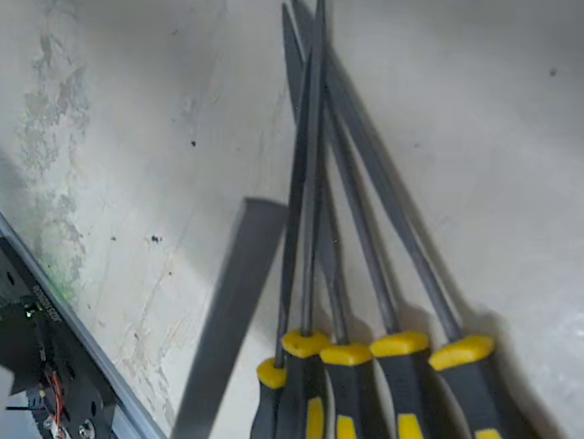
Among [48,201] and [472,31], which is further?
[48,201]

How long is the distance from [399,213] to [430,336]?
0.04 metres

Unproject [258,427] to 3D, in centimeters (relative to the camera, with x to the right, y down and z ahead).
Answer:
(-1.6, 8.2, 24.0)

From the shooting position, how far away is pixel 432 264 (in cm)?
19.2

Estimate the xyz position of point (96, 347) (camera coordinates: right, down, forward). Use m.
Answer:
(-0.134, 0.082, 0.366)

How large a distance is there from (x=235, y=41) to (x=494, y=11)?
102mm

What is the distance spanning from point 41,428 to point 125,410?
0.16 metres

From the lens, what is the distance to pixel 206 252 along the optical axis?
26.9 centimetres

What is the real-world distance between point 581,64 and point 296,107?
89 mm

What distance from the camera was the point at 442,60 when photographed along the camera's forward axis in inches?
7.06

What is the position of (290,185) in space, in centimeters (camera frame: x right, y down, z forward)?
(-0.3, -1.2, 22.4)

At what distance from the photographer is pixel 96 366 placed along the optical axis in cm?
36.9

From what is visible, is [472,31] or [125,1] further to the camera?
[125,1]

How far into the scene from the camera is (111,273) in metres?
0.34

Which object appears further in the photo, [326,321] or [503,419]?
[326,321]

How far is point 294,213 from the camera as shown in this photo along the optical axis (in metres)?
0.23

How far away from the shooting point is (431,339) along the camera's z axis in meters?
0.20

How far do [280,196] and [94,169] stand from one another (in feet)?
0.50

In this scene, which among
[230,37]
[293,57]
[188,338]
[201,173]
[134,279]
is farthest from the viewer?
[134,279]

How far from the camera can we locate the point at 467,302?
0.614 feet

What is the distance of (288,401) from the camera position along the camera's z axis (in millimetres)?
225

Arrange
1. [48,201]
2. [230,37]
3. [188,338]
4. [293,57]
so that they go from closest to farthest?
[293,57], [230,37], [188,338], [48,201]
